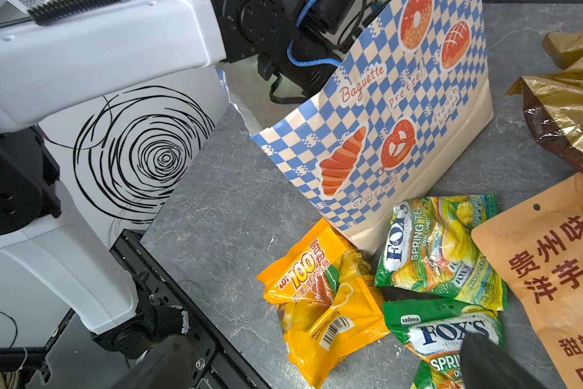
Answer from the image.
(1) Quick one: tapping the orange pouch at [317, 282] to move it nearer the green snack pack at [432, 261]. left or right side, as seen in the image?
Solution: left
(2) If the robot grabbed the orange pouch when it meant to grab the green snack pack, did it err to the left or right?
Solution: left
